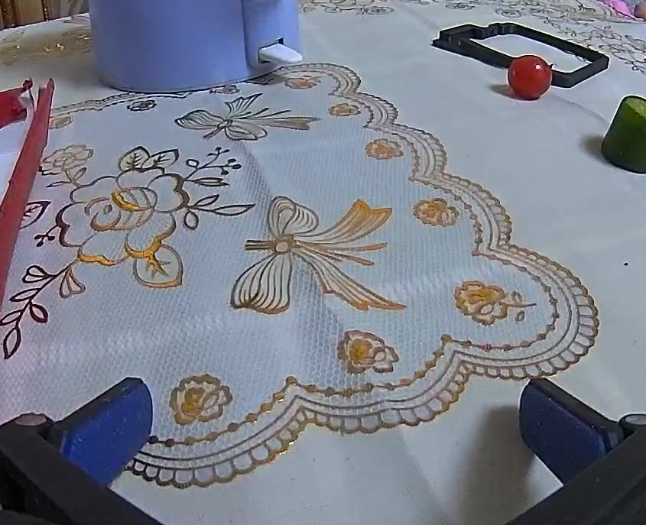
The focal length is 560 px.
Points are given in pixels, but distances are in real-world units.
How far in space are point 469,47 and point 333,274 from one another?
268 mm

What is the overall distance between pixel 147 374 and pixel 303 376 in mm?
47

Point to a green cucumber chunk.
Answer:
(638, 134)

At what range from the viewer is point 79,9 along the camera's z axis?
75.3cm

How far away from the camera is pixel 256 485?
0.137m

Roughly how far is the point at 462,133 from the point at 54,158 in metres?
0.214

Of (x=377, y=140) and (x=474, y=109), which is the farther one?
(x=474, y=109)

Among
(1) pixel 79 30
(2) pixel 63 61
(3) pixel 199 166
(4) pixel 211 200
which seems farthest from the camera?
(1) pixel 79 30

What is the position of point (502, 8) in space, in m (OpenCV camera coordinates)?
(0.176, -0.249, 0.504)

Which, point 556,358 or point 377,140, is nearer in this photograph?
point 556,358

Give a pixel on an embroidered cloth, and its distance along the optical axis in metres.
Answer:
(420, 228), 0.223 metres

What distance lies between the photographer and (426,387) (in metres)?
0.162

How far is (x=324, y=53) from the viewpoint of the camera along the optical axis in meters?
0.389

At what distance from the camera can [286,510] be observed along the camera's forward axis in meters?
0.132

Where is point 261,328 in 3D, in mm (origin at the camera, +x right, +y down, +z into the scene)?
(-19, 21, 181)

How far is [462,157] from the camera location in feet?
0.875

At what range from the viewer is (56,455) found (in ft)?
0.252

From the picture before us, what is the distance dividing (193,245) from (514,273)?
12.0 centimetres

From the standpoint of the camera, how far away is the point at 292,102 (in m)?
0.318
